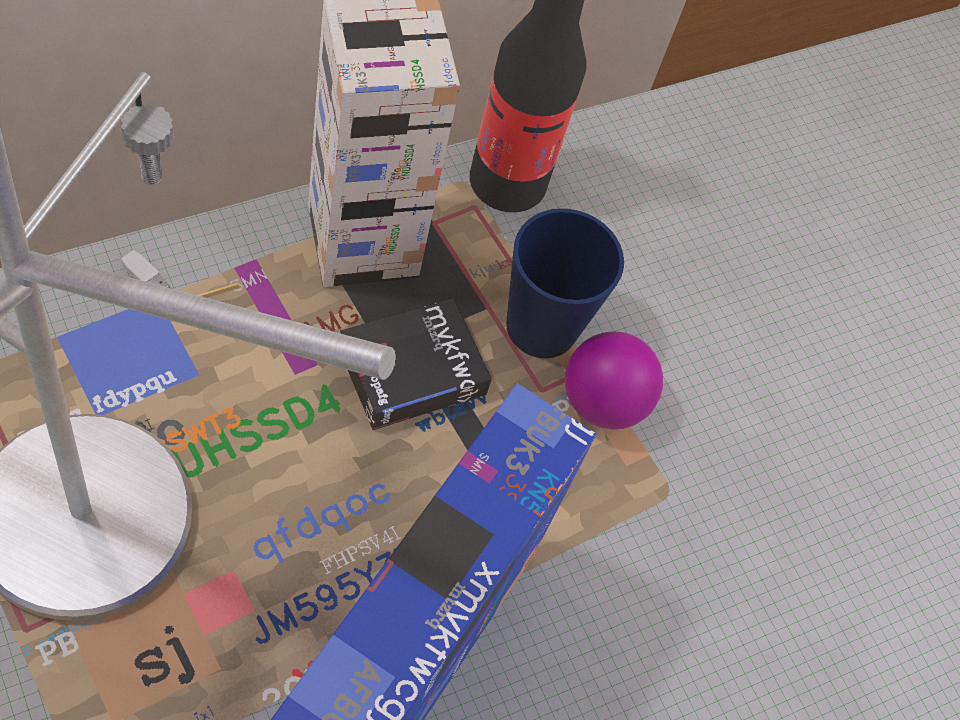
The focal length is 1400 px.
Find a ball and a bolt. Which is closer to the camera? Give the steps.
Ball: at (614, 380), depth ≈ 91.5 cm
Bolt: at (148, 137), depth ≈ 65.5 cm
Depths: 65.5 < 91.5
Closer to the camera: bolt
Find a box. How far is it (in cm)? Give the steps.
Position in the image: (422, 364)
Edges: (400, 313), (431, 411)
Span in the image = √((431 - 400)² + (411 - 313)²) = 103 px
Actual span ≈ 7.1 cm
Distance = focal length × actual span / span in the image = 1400 × 7.1 / 103 = 96.5 cm
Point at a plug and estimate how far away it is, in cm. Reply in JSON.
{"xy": [142, 269], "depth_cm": 96.4}
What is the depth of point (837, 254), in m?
1.070
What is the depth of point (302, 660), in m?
0.859
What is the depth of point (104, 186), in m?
1.523
